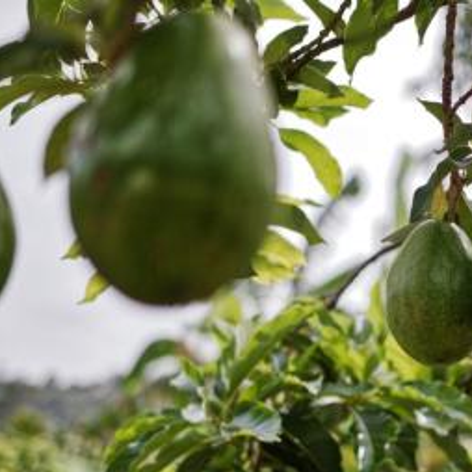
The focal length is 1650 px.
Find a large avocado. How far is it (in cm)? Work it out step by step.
Pixel: (175, 162)
Edges: (149, 300), (201, 13)
Apparent size = √((201 − 149)² + (300 − 13)²) = 292 px
Physical size ≈ 13.8 cm
Depth = focal length × physical size / apparent size = 1650 × 13.8 / 292 = 78.0 cm
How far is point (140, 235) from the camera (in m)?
0.774
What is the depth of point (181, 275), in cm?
78.2
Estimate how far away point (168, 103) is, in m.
0.790
